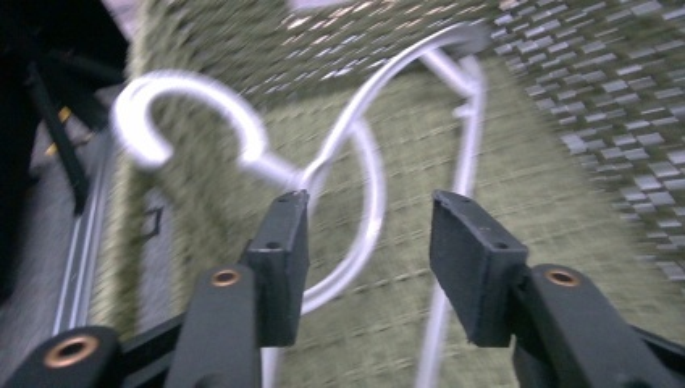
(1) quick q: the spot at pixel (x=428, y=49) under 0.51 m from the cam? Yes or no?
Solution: yes
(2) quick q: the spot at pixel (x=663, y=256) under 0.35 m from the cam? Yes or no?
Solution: yes
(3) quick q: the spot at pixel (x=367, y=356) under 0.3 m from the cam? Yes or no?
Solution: yes
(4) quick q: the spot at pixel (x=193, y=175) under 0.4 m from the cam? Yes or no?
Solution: yes
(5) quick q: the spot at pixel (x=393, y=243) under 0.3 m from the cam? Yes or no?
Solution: yes
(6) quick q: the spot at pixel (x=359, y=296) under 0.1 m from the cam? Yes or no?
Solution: no
